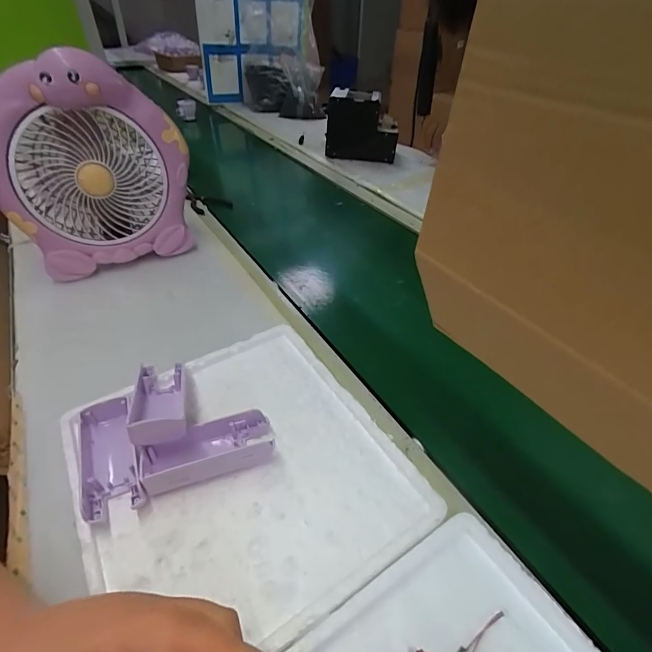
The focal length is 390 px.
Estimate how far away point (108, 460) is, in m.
0.32
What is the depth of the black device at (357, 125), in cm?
96.7
